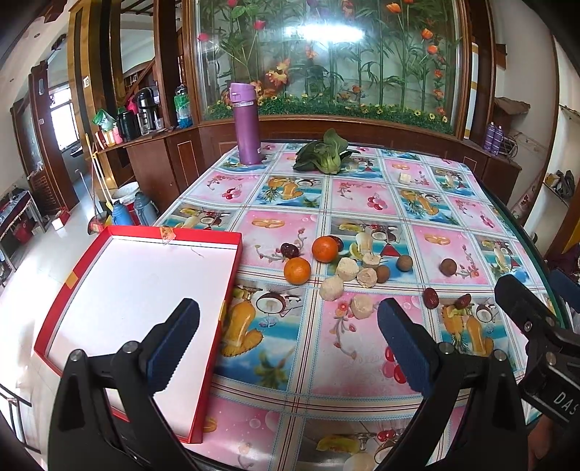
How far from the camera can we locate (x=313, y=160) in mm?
485

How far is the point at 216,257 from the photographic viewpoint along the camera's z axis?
0.982 ft

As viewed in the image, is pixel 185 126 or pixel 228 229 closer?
pixel 228 229

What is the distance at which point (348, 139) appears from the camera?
1.235 m

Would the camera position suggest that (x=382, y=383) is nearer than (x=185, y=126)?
Yes

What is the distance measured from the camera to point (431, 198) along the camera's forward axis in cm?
42.2

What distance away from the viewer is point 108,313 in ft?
0.673

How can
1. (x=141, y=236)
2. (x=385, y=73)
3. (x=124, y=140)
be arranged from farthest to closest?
(x=124, y=140)
(x=385, y=73)
(x=141, y=236)

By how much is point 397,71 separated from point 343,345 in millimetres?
1528

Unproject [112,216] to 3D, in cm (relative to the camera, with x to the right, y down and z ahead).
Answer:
(-132.2, -17.0, 130.1)

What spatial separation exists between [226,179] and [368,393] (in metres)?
0.493

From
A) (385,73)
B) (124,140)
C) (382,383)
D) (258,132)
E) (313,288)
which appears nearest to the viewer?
(382,383)

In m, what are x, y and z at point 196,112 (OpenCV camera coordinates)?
(-0.615, -0.851, 1.237)

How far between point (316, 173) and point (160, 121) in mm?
1493

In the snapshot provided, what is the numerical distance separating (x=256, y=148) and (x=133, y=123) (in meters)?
1.406

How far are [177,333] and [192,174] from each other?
5.277 ft

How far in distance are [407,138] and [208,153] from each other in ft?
4.359

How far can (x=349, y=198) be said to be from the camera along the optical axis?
415 mm

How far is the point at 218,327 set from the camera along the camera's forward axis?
7.54 inches

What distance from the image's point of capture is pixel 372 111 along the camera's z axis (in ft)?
3.780

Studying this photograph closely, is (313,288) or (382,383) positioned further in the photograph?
(313,288)

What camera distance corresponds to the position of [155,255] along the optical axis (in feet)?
0.962

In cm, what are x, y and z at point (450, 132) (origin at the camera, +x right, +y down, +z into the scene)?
(111.2, -72.6, 108.7)
